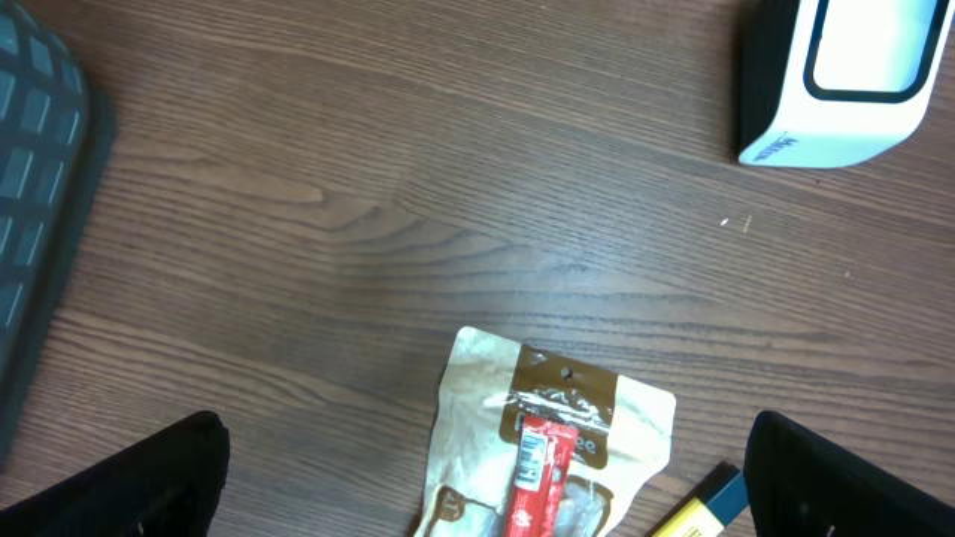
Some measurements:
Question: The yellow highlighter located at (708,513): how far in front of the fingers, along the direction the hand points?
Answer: 5.5 in

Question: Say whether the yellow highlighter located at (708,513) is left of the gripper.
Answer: no

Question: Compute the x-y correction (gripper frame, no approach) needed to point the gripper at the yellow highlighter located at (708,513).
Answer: right by 5.8 in and down by 8.2 in

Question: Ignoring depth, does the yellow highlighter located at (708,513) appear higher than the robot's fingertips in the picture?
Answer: no

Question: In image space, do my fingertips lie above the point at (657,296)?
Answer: no

